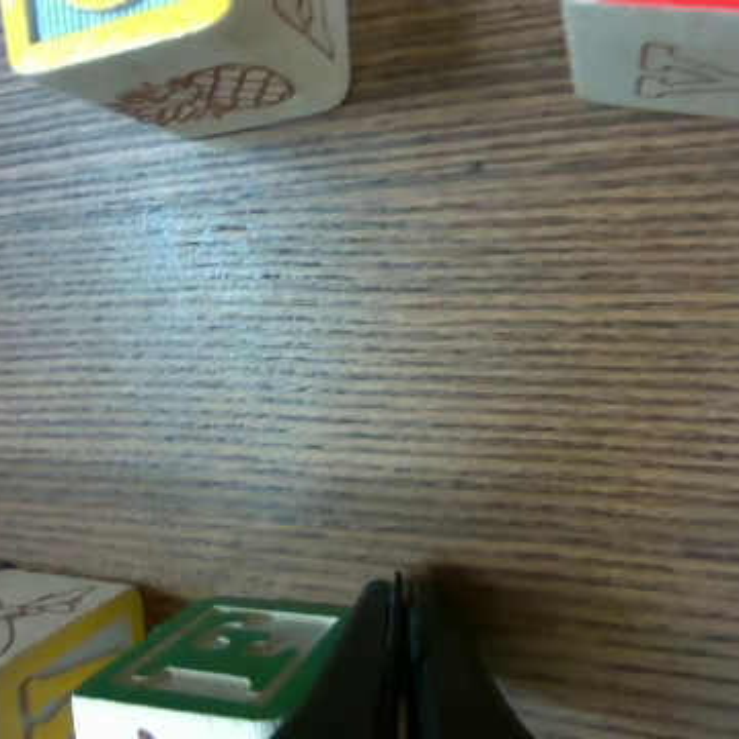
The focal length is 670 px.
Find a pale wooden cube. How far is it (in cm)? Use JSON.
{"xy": [208, 68], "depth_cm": 7.5}
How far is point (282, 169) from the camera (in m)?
0.10
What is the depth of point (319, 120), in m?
0.10
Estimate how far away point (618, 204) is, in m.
0.09
